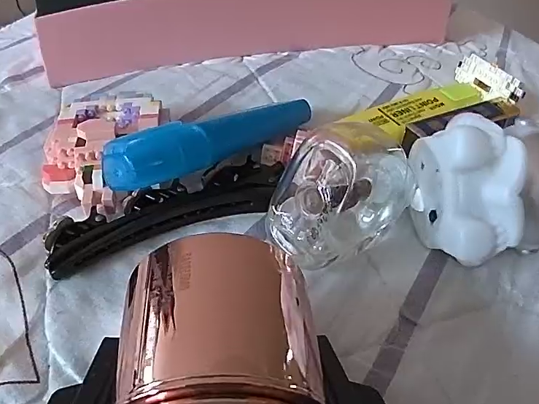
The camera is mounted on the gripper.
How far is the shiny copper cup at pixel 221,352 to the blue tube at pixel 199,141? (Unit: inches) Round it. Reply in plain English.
It's about 3 in.
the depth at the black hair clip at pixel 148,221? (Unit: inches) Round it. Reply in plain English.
Somewhere near 6 in.
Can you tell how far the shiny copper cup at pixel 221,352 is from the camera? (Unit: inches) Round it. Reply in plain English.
It's roughly 3 in from the lens.
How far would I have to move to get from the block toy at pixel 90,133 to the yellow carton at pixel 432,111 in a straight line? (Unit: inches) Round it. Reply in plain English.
They're about 6 in apart.
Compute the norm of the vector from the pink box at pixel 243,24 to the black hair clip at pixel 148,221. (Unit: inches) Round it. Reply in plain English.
I get 6 in.
